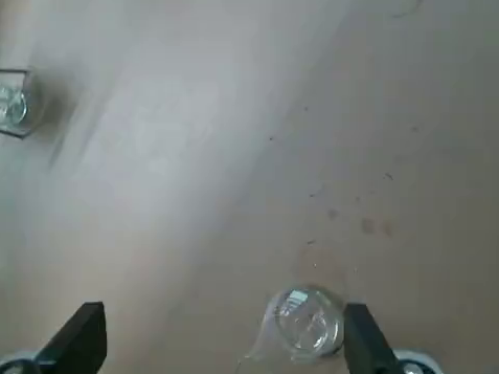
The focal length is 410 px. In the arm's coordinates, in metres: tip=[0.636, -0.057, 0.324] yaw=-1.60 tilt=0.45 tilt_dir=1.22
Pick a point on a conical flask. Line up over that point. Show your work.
Conical flask: pixel (303, 319)
Spot straight below the gripper: (365, 220)
Error right in the picture ≈ -0.073 m
Error up in the picture ≈ -0.120 m
Picture right, in the arm's axes = (cos(yaw), sin(yaw)) = (cos(-1.60), sin(-1.60)) = (-0.029, -1.000)
Picture up, in the arm's axes = (-sin(yaw), cos(yaw)) = (1.000, -0.029)
Move = error right × picture right + error up × picture up = -0.073 × (-0.029, -1.000) + (-0.120) × (1.000, -0.029) = (-0.118, 0.076) m
Target = tip + move = (0.636, -0.057) + (-0.118, 0.076) = (0.518, 0.019) m
Length of the move = √((-0.118)² + 0.076²) = 0.140 m
Lined up to begin with (within 0.02 m)? 0.140 ≥ 0.02, so no
